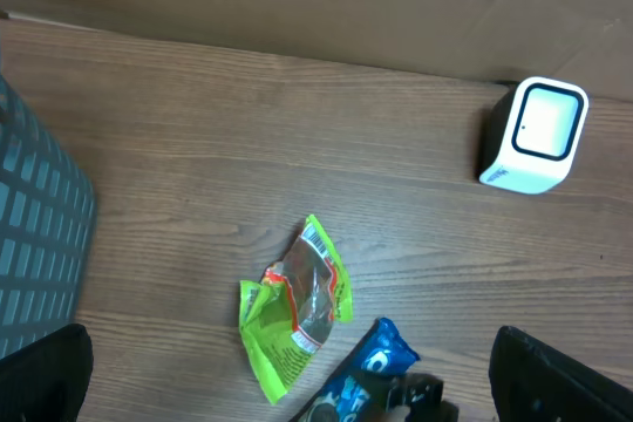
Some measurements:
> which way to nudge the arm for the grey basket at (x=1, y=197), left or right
left
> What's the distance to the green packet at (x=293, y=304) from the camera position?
0.405 metres
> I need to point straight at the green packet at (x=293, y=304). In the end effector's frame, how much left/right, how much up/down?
0.007 metres to the right; 0.194 metres down
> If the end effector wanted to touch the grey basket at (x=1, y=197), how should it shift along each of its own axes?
0.207 metres to the left; 0.039 metres down; 0.179 metres forward
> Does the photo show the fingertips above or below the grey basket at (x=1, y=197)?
below
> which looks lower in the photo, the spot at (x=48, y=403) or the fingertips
the spot at (x=48, y=403)
